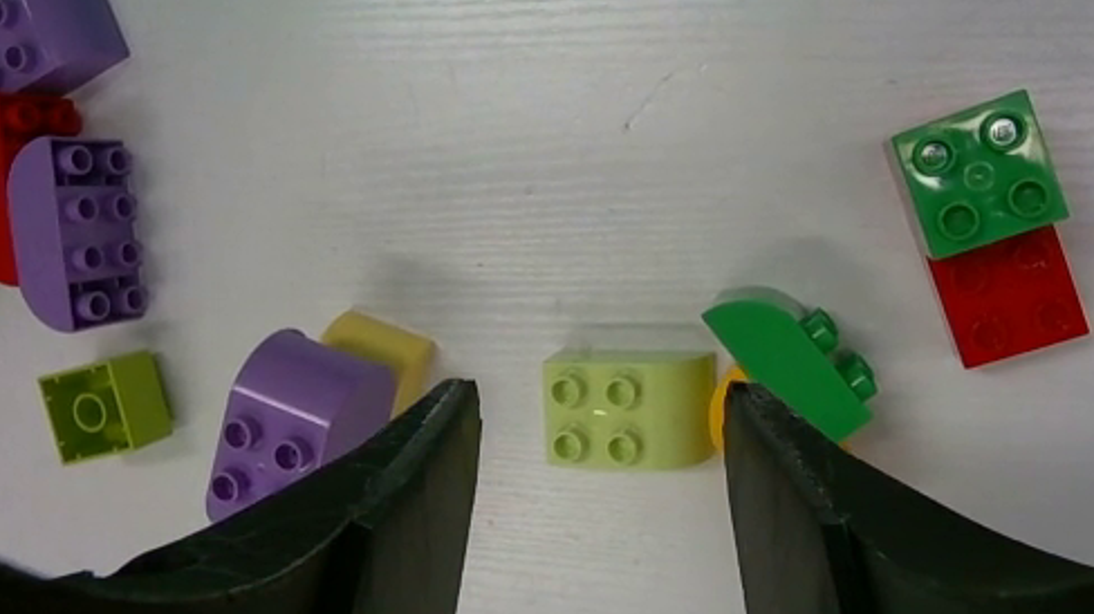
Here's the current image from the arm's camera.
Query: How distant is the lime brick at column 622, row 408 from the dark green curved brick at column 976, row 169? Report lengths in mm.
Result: 111 mm.
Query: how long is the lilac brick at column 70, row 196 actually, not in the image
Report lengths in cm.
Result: 6.1 cm.
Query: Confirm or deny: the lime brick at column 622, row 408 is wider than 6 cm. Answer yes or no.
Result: No.
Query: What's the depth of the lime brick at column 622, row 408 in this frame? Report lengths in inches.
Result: 9.8 in.
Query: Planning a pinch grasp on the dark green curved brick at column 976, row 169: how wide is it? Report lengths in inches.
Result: 1.2 in.
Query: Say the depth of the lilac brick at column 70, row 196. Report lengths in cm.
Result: 28.1 cm.
